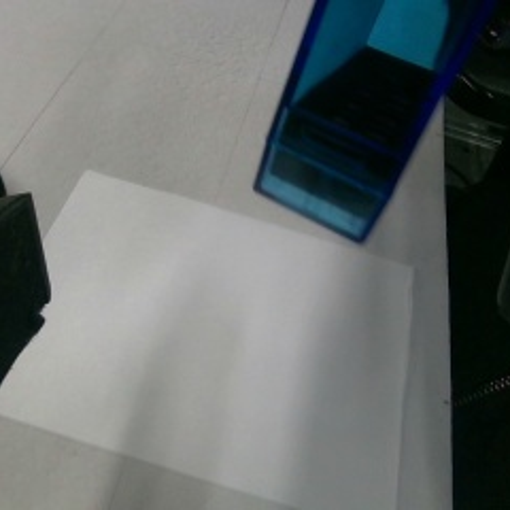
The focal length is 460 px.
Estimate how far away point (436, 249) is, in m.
0.209
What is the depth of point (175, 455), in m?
0.146
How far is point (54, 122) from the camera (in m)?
0.212
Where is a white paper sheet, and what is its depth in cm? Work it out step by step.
Location: (213, 362)
Edges: (187, 472), (261, 223)
Span in the image = √((261 − 187)² + (472 − 223)²) = 260 px
True span ≈ 10.1 cm
Distance = focal length × true span ÷ span in the image = 460 × 10.1 ÷ 260 = 17.9 cm
